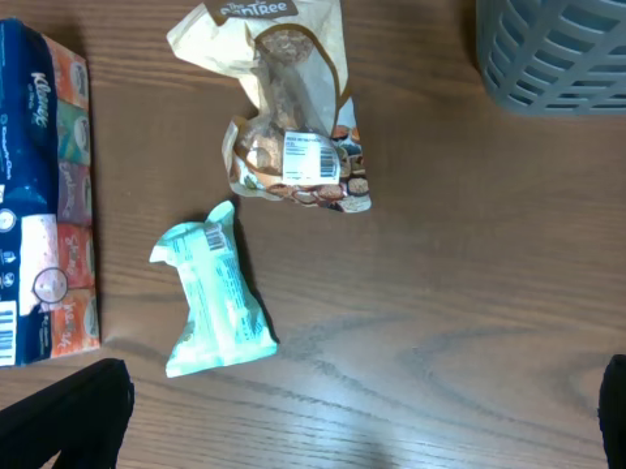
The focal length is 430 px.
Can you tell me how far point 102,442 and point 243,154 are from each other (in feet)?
0.844

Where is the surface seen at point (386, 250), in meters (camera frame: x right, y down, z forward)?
(0.061, 0.013, 0.348)

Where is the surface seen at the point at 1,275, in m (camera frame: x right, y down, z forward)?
(-0.228, 0.030, 0.319)

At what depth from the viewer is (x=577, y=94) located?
0.268m

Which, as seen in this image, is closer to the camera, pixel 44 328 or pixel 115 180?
pixel 44 328

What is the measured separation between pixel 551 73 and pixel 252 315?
0.866 ft

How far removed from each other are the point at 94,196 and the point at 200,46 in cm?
16.6

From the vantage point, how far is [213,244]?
330mm

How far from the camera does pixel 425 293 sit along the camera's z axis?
340 millimetres

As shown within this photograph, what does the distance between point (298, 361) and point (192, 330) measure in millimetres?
89

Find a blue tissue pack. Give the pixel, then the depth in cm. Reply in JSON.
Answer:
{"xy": [29, 196], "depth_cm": 32.6}

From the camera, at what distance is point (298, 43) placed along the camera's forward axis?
1.134 feet

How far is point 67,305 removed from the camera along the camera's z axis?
33.9cm

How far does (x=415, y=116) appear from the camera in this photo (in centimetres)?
35.4

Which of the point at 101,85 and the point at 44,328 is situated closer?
the point at 44,328

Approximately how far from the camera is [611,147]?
32.8 centimetres

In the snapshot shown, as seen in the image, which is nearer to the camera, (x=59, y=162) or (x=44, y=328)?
(x=44, y=328)

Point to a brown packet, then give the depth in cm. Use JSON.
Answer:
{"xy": [291, 117], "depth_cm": 32.9}

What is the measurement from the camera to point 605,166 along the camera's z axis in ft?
1.073

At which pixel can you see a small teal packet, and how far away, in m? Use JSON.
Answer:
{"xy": [213, 293], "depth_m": 0.325}
